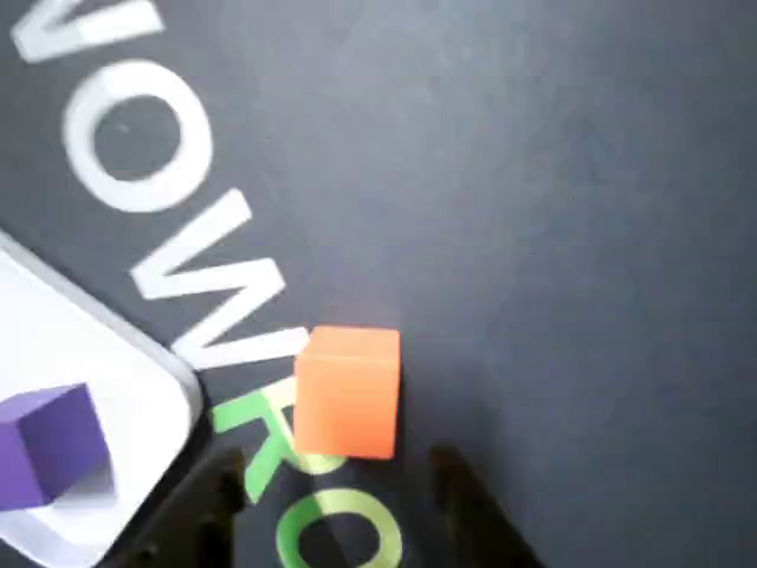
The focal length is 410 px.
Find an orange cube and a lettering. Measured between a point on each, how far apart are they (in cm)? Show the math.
Orange cube: pixel (345, 392), depth ≈ 10.0 cm
Lettering: pixel (179, 237), depth ≈ 11.7 cm
Gap in the image plane ≈ 6.3 cm
Depth gap = 11.7 - 10.0 = 1.7 cm
Distance = √(gap in the image plane² + depth gap²) = √(6.3² + 1.7²) = 6.5 cm
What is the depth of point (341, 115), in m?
0.109
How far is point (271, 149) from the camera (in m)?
0.111
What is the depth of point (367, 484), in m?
0.137
